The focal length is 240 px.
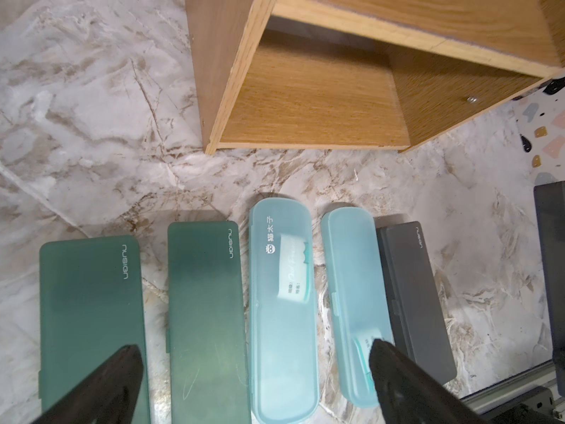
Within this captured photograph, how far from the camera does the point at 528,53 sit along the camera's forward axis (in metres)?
0.224

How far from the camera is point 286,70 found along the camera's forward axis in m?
0.311

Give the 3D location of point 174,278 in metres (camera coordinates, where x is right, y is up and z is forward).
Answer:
(-0.096, -0.055, 0.200)

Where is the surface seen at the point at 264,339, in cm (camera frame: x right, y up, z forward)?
(-1.9, -12.0, 23.3)

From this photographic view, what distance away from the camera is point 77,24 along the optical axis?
0.748 ft

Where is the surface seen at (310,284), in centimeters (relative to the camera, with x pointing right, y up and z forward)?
(2.9, -7.6, 26.9)

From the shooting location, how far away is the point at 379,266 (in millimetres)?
319

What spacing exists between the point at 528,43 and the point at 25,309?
0.462 m

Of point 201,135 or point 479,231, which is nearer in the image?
point 201,135

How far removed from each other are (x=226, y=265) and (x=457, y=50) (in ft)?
0.783

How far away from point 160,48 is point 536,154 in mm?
808

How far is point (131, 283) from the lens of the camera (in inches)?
7.22

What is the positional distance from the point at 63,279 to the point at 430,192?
1.593ft

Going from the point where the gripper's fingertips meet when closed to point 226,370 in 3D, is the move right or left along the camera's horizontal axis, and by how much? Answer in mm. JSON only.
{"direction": "left", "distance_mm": 41}

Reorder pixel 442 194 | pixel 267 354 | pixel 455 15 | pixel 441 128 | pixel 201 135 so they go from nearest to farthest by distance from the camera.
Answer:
pixel 455 15, pixel 267 354, pixel 201 135, pixel 441 128, pixel 442 194

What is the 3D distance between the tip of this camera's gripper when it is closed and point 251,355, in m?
0.159

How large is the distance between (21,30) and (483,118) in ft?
2.392

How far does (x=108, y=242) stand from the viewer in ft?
0.599

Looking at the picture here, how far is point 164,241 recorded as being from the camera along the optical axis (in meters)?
0.225

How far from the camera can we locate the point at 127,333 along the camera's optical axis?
6.89 inches

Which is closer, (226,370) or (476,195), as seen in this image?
(226,370)

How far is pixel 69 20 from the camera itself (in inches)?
8.86

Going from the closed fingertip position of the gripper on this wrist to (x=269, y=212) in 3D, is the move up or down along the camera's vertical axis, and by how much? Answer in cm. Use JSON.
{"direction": "up", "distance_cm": 5.2}

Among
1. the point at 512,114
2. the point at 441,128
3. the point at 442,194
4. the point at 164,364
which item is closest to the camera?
the point at 164,364

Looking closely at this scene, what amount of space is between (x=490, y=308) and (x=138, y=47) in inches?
24.32

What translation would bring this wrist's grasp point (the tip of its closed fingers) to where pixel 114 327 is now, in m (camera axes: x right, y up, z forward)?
(-0.123, -0.032, 0.079)
